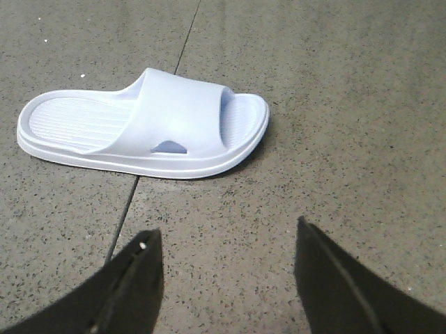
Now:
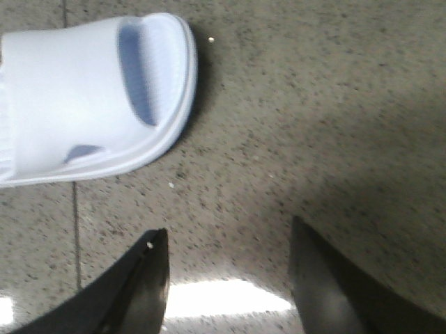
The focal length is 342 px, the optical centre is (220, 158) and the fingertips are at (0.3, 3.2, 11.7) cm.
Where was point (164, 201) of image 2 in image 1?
[211, 206]
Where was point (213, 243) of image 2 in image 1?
[245, 243]
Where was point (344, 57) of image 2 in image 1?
[364, 154]
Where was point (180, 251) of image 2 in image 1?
[215, 244]
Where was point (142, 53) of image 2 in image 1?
[227, 113]
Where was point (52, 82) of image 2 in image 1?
[171, 99]
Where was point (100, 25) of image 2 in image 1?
[211, 85]
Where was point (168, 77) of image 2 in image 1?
[244, 127]
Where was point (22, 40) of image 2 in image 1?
[159, 74]
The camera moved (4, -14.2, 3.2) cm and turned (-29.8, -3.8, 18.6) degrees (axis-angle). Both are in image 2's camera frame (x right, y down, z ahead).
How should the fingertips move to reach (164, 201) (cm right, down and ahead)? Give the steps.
In image 1: (211, 206)
Lens distortion: small
With the camera's turn undone = (211, 206) rotated by (29.8, 3.8, -18.6) degrees = (220, 21)
Shift in y = 21 - 201 = -180 px
Pixels from centre = 21 - 158 = -137 px
Depth = (focal length * move down - pixels from centre * move ahead) / shift = (342 * (-14.2) - (-137) * 3.2) / (-180) = (-4856.4 - (-438.4)) / (-180) = -4418 / (-180) = 24.5 cm
Right of the camera = (x - centre x) * depth / focal length = (164 - 220) * 24.5 / 342 = -4.0 cm
Down from the camera = (y - centre y) * depth / focal length = (201 - 158) * 24.5 / 342 = 3.1 cm
From the fingertips = (right, down, depth) - fingertips = (-4.0, 3.1, 24.5) - (0.3, 3.2, 11.7) = (-4.3, -0.1, 12.8) cm
If I closed now, would that point be between the fingertips? no
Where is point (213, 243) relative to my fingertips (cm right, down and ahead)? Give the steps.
In image 1: (245, 243)
Lens distortion: small
With the camera's turn undone = (245, 243) rotated by (29.8, 3.8, -18.6) degrees = (265, 47)
Shift in y = 47 - 243 = -196 px
Pixels from centre = 47 - 158 = -111 px
Depth = (focal length * move down - pixels from centre * move ahead) / shift = (342 * (-14.2) - (-111) * 3.2) / (-196) = (-4856.4 - (-355.2)) / (-196) = -4501.2 / (-196) = 23.0 cm
Right of the camera = (x - centre x) * depth / focal length = (213 - 220) * 23.0 / 342 = -0.5 cm
Down from the camera = (y - centre y) * depth / focal length = (243 - 158) * 23.0 / 342 = 5.7 cm
From the fingertips = (right, down, depth) - fingertips = (-0.5, 5.7, 23.0) - (0.3, 3.2, 11.7) = (-0.8, 2.5, 11.3) cm
If I closed now, would that point be between the fingertips? no
